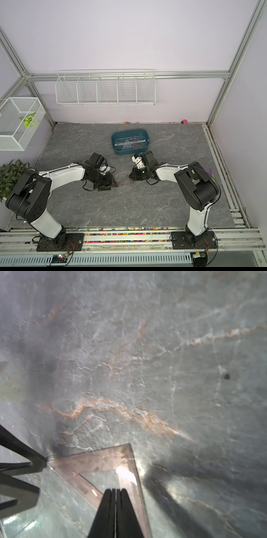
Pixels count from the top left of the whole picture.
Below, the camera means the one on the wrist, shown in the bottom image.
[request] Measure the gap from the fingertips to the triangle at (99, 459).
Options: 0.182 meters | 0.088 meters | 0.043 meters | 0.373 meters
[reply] 0.043 meters
